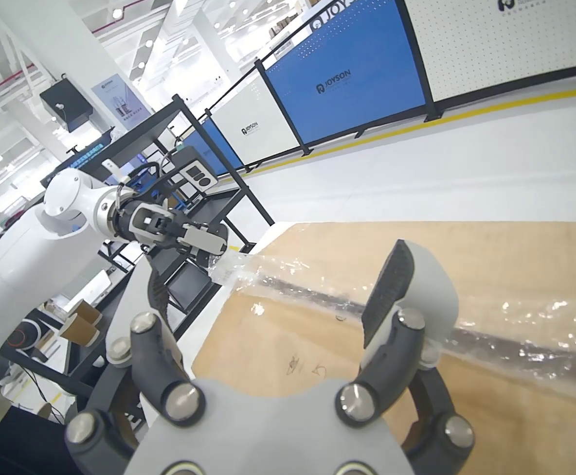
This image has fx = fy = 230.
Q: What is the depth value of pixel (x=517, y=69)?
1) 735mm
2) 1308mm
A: 2
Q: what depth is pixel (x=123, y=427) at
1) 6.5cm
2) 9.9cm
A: 1
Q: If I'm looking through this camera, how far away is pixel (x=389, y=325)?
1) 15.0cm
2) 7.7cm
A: 2
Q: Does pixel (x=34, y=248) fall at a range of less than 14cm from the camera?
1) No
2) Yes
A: 1
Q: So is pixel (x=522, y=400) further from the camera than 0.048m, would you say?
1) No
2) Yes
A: 2
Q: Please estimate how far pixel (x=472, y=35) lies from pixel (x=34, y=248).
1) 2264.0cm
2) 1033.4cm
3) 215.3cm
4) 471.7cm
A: 3
